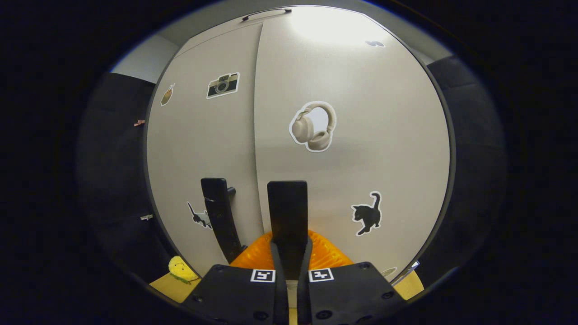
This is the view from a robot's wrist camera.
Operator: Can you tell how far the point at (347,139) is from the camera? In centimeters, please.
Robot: approximately 12.8 cm
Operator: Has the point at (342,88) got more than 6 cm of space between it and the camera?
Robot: yes
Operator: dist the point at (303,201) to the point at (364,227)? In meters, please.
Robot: approximately 0.091 m
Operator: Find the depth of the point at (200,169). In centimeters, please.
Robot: approximately 16.3 cm
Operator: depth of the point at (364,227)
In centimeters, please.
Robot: approximately 13.3 cm
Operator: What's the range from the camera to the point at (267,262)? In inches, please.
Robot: approximately 3.0 in
